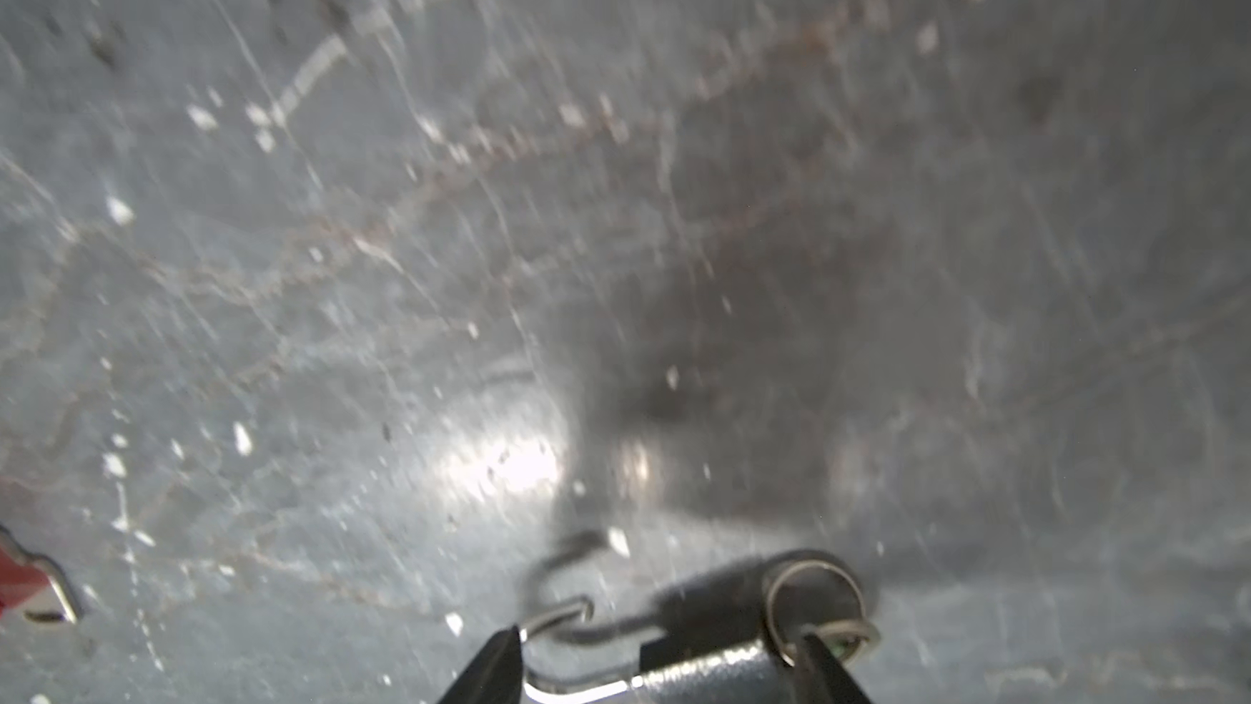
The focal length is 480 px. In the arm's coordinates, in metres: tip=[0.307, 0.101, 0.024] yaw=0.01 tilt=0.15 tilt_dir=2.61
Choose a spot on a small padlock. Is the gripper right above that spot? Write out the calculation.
Small padlock: at (714, 685)
Going straight down, the gripper lands at: (659, 590)
Error right in the image ≈ 0.014 m
Error up in the image ≈ -0.018 m
Image right, in the arm's axes = (cos(yaw), sin(yaw)) = (cos(0.01), sin(0.01)) = (1.000, 0.010)
Image up, in the arm's axes = (-sin(yaw), cos(yaw)) = (-0.010, 1.000)
Move = error right × image right + error up × image up = 0.014 × (1.000, 0.010) + (-0.018) × (-0.010, 1.000) = (0.014, -0.018) m
Target = tip + move = (0.307, 0.101) + (0.014, -0.018) = (0.321, 0.083) m
Distance to move = √(0.014² + (-0.018)²) = 0.023 m
Lined up (within 0.02 m)? 0.023 ≥ 0.02, so no
